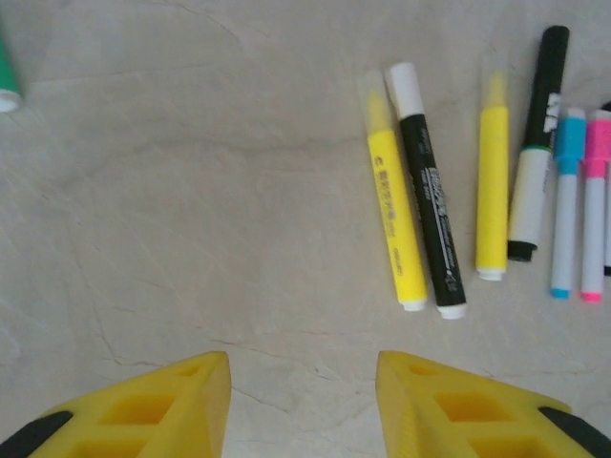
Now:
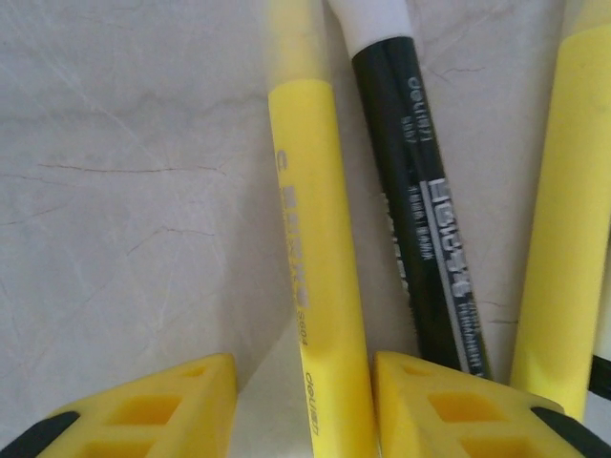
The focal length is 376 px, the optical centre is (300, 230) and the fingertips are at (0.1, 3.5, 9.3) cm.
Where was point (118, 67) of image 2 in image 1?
[297, 127]
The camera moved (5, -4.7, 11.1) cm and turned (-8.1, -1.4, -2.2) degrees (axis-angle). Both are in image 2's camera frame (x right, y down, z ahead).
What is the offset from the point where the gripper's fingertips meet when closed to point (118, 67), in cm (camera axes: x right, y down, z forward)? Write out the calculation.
In image 1: (297, 127)
Lens distortion: small
With the camera's turn undone = (297, 127) rotated by (8.1, 1.4, 2.2) degrees = (311, 67)
Shift in x = 311 − 118 = 193 px
Pixels from centre = 311 − 300 = 11 px
Depth = (focal length × move right − pixels from centre × move ahead) ÷ shift = (376 × 5 − 11 × 11.1) ÷ 193 = (1880 − 122.1) ÷ 193 = 1757.9 ÷ 193 = 9.1 cm
Right of the camera = (x − centre x) × depth ÷ focal length = (118 − 300) × 9.1 ÷ 376 = -4.4 cm
Down from the camera = (y − centre y) × depth ÷ focal length = (67 − 230) × 9.1 ÷ 376 = -3.9 cm
From the fingertips = (right, down, depth) − fingertips = (-4.4, -3.9, 9.1) − (0.1, 3.5, 9.3) = (-4.5, -7.4, -0.2) cm
Between the fingers? no
